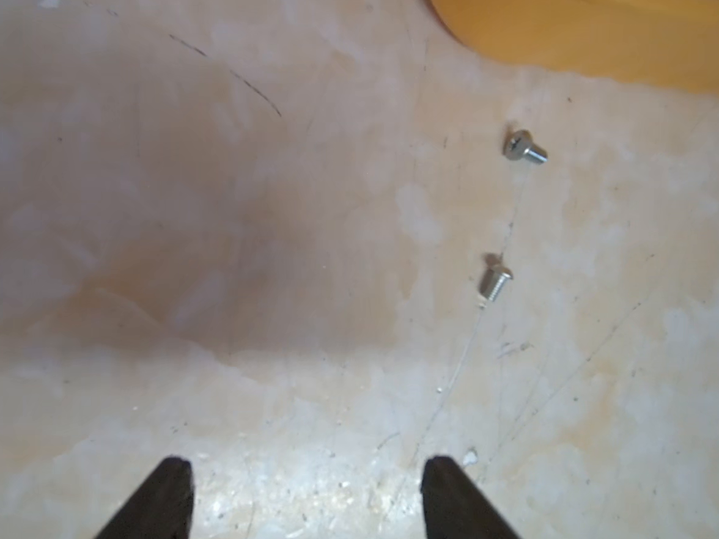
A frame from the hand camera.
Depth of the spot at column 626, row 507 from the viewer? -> 20 centimetres
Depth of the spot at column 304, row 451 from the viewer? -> 16 centimetres
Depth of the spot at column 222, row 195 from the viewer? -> 14 centimetres
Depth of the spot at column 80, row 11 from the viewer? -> 13 centimetres
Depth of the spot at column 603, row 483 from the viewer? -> 19 centimetres
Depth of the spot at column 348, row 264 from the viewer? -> 16 centimetres
